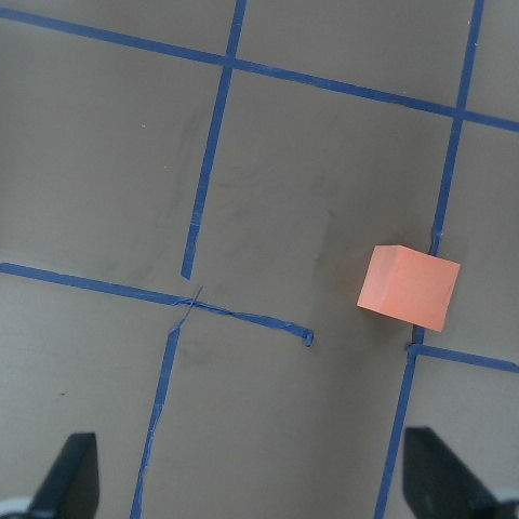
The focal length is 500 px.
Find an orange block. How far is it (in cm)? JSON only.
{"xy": [408, 283], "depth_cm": 43.6}
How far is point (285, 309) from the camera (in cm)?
49.1
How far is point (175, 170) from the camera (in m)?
0.485
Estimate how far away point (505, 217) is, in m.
0.501
